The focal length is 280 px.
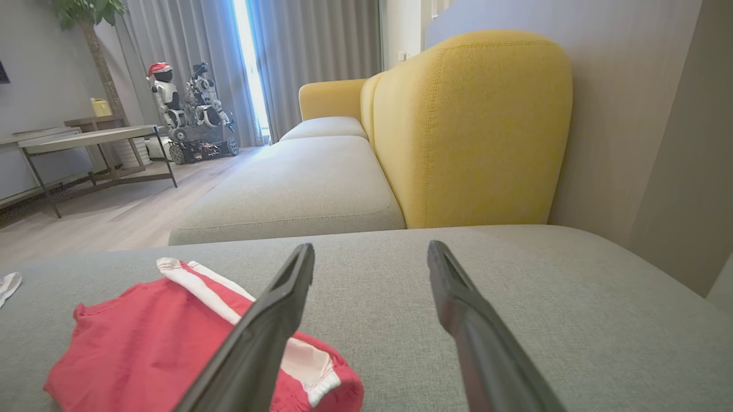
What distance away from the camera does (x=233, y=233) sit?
0.627 m

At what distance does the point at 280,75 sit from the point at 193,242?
11.131 ft

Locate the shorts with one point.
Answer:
(149, 337)

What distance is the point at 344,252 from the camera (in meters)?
0.400

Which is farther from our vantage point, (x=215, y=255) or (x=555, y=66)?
(x=555, y=66)

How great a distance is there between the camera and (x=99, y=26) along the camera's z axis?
8.710 ft

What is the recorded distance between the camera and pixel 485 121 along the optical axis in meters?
0.514

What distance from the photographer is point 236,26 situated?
312.4 centimetres

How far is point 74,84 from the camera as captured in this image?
242.0 centimetres

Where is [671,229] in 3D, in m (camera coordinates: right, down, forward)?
(0.493, 0.001, 0.434)

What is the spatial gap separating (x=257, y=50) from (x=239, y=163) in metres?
1.496

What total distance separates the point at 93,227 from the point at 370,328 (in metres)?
2.016

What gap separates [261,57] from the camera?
3278 millimetres

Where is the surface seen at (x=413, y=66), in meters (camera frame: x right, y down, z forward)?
(0.105, -0.368, 0.631)

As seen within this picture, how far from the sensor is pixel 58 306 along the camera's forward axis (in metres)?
0.324

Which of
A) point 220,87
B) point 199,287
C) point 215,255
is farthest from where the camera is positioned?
point 220,87

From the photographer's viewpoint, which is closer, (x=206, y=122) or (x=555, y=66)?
(x=555, y=66)

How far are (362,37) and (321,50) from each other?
499mm
